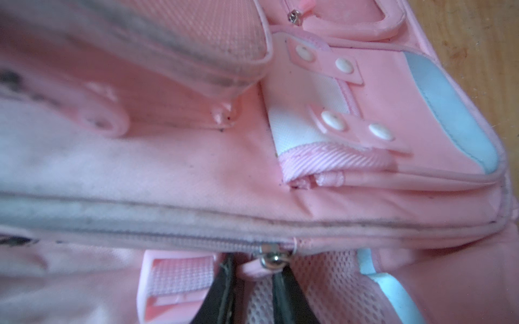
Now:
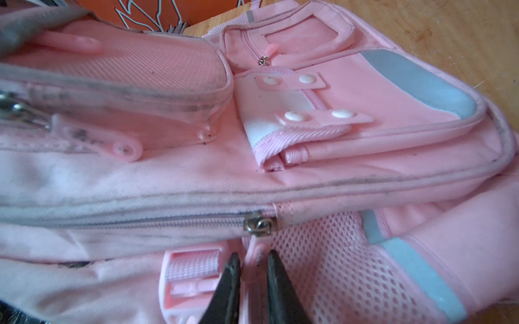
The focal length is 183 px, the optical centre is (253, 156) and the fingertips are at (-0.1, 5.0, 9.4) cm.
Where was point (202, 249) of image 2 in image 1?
[192, 256]
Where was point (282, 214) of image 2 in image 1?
[301, 249]
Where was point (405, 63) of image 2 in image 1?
[444, 85]
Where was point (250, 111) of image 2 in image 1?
[280, 93]
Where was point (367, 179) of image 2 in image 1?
[391, 222]
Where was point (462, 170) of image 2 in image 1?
[468, 227]
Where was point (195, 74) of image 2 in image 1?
[226, 15]
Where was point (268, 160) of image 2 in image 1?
[299, 178]
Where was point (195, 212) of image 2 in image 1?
[198, 233]
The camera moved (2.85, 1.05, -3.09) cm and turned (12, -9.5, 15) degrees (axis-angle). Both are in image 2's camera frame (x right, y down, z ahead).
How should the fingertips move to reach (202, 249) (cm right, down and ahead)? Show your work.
In image 1: (192, 256)
Lens distortion: small
With the camera's turn undone = (192, 256) rotated by (-12, 9.5, -15) degrees = (253, 319)
Shift in y = 319 - 249 = 70 px
Pixels from centre = 319 - 156 = 163 px
Depth = (focal length × move down - pixels from centre × move ahead) / shift = (183 × 1.05 - 163 × (-3.09)) / 70 = (192.15 - (-503.67)) / 70 = 695.82 / 70 = 9.9 cm
Right of the camera ≈ -2.8 cm
Down from the camera ≈ 4.8 cm
Offset = (right, down, depth) - fingertips = (-2.8, 4.8, 9.9) - (-0.1, 5.0, 9.4) = (-2.7, -0.2, 0.5) cm
Between the fingers? maybe
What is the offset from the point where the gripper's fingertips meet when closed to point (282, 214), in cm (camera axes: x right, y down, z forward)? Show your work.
In image 1: (301, 249)
Lens distortion: small
With the camera's turn undone = (301, 249) rotated by (-12, 9.5, -15) degrees = (379, 289)
Shift in x = 379 - 282 = 97 px
Pixels from centre = 379 - 253 = 126 px
Depth = (focal length × move right - pixels from centre × move ahead) / shift = (183 × 2.85 - 126 × (-3.09)) / 97 = (521.55 - (-389.34)) / 97 = 910.89 / 97 = 9.4 cm
Right of the camera ≈ 1.5 cm
Down from the camera ≈ 2.8 cm
Offset = (right, down, depth) - fingertips = (1.5, 2.8, 9.4) - (-0.1, 5.0, 9.4) = (1.6, -2.2, 0.0) cm
Between the fingers? no
